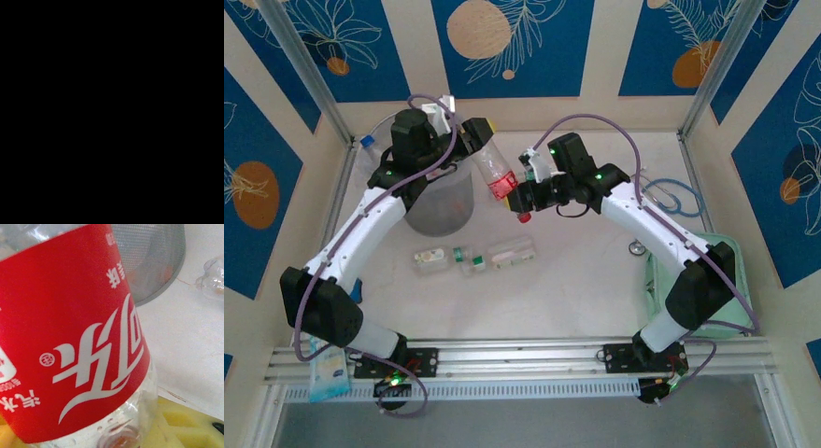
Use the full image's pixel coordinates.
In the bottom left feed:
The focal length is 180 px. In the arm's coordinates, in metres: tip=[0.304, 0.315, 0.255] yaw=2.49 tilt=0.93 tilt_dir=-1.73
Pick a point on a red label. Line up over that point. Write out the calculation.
Red label: at (55, 341)
Going straight down, the gripper lands at: (89, 401)
Gap right in the image ≈ 0.020 m, after correcting for the viewing angle (in raw pixels, the point is left of the landing spot)
Gap up in the image ≈ 0.017 m
Image right, in the arm's axes = (cos(yaw), sin(yaw)) = (cos(2.49), sin(2.49)) = (-0.795, 0.606)
Image up, in the arm's axes = (-sin(yaw), cos(yaw)) = (-0.606, -0.795)
Move = gap right × image right + gap up × image up = 0.020 × (-0.795, 0.606) + 0.017 × (-0.606, -0.795) = (-0.026, -0.001) m
Goal = tip + move = (0.304, 0.315) + (-0.026, -0.001) = (0.278, 0.314) m
Distance to move = √((-0.026)² + (-0.001)²) = 0.026 m
Already lined up (within 0.02 m)? 0.026 ≥ 0.02, so no
